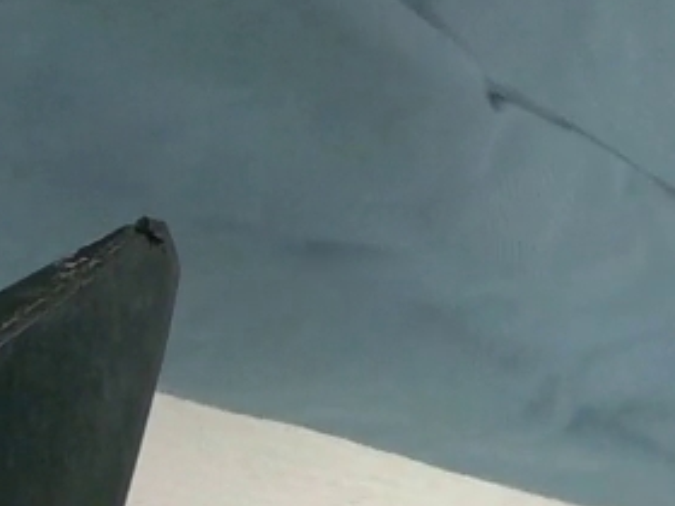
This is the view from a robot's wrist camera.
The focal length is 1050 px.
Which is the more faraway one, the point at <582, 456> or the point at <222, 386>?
point at <582, 456>
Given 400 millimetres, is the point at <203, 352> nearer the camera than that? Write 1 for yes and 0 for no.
1
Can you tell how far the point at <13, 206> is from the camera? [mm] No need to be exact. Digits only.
213
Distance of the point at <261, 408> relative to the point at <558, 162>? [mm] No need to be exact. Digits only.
93
